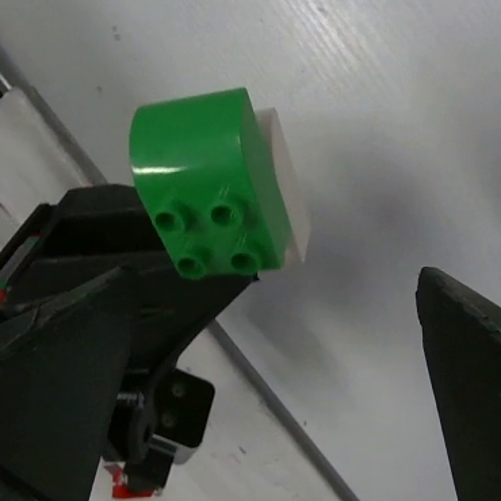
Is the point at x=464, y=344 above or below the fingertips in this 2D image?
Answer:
Below.
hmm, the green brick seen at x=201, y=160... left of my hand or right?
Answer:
Left.
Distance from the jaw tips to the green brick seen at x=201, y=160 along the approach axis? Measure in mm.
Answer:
14 millimetres.
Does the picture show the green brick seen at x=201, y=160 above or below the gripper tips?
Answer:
Above.
